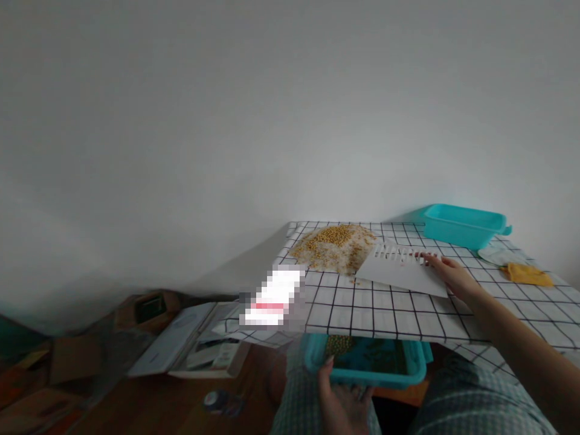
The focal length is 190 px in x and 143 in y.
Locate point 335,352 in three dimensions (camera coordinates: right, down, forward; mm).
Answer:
(93, 370, 380)

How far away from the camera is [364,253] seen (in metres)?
0.46

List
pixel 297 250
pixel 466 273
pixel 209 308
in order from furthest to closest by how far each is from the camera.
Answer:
1. pixel 209 308
2. pixel 297 250
3. pixel 466 273

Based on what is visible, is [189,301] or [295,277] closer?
[295,277]

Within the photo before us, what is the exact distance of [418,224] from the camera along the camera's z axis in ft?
1.86

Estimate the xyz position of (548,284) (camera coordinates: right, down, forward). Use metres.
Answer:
(0.524, 0.188, 0.264)

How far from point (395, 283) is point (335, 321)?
0.16 m

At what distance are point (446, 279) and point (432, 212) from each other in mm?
292

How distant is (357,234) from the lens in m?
0.53

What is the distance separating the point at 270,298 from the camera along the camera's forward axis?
43.7cm

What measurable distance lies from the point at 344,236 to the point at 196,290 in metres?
1.02

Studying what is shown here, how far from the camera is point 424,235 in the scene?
499mm

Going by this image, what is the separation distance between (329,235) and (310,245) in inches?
2.92

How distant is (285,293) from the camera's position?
429 mm

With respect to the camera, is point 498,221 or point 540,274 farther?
point 498,221

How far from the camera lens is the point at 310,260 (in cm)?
48.8

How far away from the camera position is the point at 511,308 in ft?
0.83

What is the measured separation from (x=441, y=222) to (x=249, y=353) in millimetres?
1126

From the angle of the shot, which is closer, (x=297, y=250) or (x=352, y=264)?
(x=352, y=264)

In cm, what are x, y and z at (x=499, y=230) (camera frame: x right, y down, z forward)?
(49.4, 4.2, 34.2)

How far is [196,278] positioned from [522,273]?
1.34 metres

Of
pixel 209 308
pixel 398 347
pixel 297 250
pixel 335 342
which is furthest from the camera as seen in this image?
pixel 209 308

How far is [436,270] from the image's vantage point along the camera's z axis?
0.31 metres
